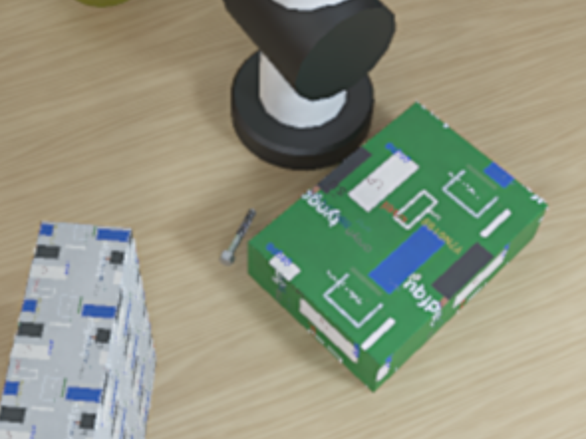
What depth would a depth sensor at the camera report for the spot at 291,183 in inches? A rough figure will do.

about 40 inches

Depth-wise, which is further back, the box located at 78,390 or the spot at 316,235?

the spot at 316,235

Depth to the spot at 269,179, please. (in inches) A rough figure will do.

about 40 inches

